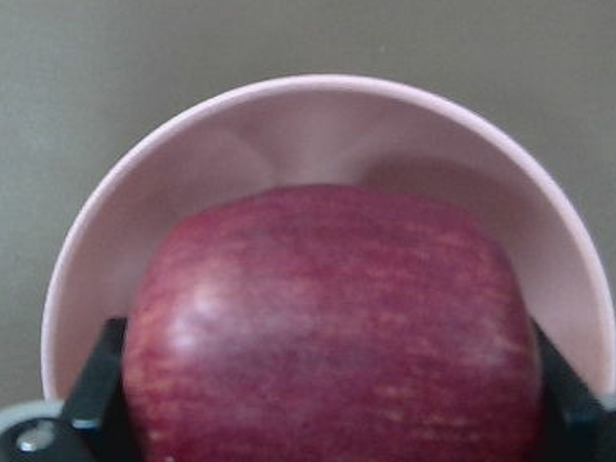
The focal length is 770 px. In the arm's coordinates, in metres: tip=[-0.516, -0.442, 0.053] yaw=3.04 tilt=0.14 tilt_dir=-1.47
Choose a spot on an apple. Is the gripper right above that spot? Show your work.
Apple: pixel (332, 378)
Spot straight below the gripper: (315, 356)
Offset right in the image ≈ 0.002 m
Offset up in the image ≈ 0.008 m (measured in the arm's xy plane; from this camera angle, the point appears below the landing spot)
Image right, in the arm's axes = (cos(yaw), sin(yaw)) = (cos(3.04), sin(3.04)) = (-0.995, 0.101)
Image up, in the arm's axes = (-sin(yaw), cos(yaw)) = (-0.101, -0.995)
Move = offset right × image right + offset up × image up = 0.002 × (-0.995, 0.101) + 0.008 × (-0.101, -0.995) = (-0.003, -0.008) m
Goal = tip + move = (-0.516, -0.442) + (-0.003, -0.008) = (-0.519, -0.450) m
Distance to move = √((-0.003)² + (-0.008)²) = 0.009 m
Lined up (within 0.02 m)? 0.009 < 0.02, so yes
